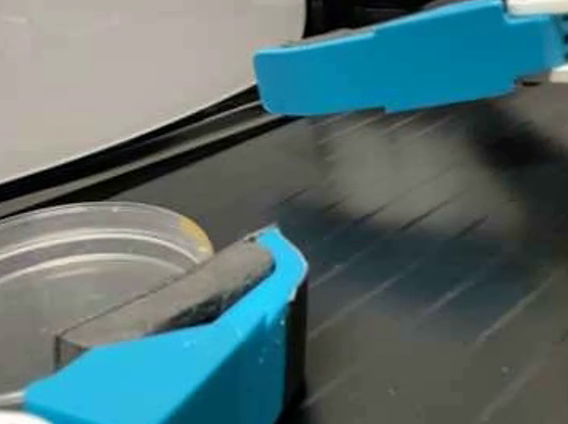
Is pixel <96, 124> or pixel <466, 232> the nearer one?
Pixel <466, 232>.

what is distance of pixel <540, 8> to the camera
About 23.5 centimetres.

Give the depth of pixel <490, 243> relative to the camera.
About 22.1 centimetres.

Let me know the depth of pixel <116, 94>.
About 30.9 centimetres.

Camera distance of pixel <288, 186>?
About 27.3 centimetres.

Is the gap between the camera and pixel <554, 57> smaller than 56 centimetres?
Yes.

